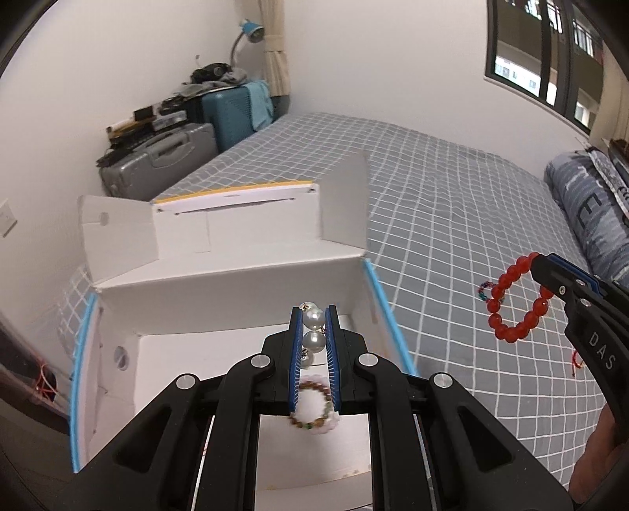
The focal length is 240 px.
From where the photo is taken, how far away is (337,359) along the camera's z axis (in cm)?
7.8

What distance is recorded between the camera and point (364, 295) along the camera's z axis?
0.879 ft

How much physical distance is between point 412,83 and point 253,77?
0.80 meters

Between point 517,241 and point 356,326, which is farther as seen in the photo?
point 517,241

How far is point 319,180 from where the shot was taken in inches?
18.52

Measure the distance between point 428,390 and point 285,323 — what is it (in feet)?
0.93

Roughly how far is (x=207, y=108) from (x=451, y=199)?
0.97 metres

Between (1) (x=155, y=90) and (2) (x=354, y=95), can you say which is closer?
(1) (x=155, y=90)

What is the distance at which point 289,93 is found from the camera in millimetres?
1031

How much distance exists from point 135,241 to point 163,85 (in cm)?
86.0

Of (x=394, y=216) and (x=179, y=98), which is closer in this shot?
(x=394, y=216)

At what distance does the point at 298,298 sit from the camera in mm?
290

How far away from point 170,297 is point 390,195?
0.59 metres

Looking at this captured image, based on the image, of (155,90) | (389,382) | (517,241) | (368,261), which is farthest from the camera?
(155,90)

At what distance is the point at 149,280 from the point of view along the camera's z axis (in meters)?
0.22

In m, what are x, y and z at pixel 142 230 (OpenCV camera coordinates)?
(-0.313, -0.050, 0.363)

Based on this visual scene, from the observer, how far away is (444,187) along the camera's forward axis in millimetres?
700

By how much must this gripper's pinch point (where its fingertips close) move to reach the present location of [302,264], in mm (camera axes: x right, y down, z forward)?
(-11, -28, 119)

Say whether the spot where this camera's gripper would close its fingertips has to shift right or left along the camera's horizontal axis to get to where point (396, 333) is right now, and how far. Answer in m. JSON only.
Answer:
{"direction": "right", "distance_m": 0.075}

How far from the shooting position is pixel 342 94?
1001 mm

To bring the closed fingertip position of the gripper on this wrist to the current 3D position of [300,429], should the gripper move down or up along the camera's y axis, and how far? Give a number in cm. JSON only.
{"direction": "down", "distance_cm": 16.4}

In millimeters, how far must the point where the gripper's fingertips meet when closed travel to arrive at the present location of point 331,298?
175

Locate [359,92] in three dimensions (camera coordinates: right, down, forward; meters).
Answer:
(0.228, -0.802, 0.961)

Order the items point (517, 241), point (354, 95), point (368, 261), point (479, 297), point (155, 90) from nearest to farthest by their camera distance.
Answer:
point (368, 261) → point (479, 297) → point (517, 241) → point (155, 90) → point (354, 95)

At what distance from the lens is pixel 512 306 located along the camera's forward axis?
352mm

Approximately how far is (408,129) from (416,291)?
0.93 meters

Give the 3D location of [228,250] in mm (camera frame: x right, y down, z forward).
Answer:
(-163, -14, 450)
